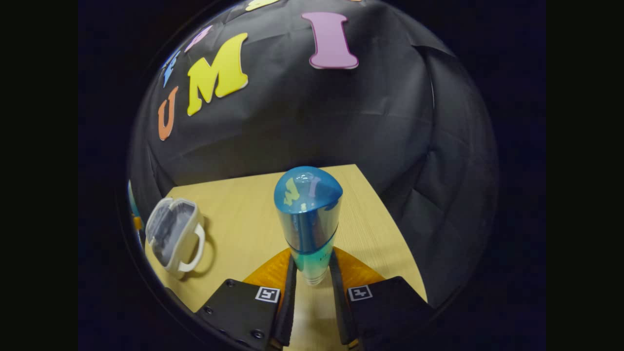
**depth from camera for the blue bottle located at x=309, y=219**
2.5 inches.

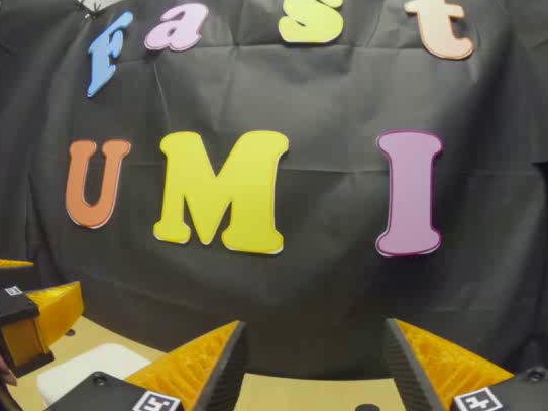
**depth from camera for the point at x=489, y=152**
27.3 inches.

